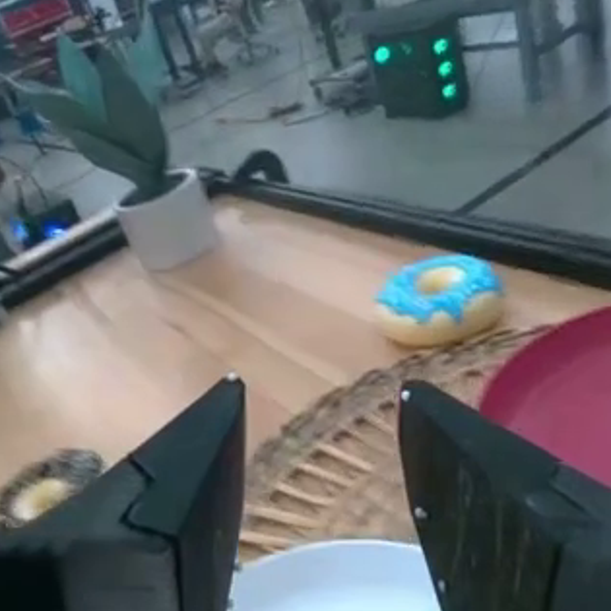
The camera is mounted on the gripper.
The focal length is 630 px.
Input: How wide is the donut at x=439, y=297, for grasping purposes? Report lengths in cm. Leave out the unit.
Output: 8.1
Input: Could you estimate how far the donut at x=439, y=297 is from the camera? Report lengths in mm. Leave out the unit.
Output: 396
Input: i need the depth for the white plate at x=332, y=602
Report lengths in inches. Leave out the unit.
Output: 9.8
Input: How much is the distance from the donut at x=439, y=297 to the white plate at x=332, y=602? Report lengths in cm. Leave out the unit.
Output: 21.0
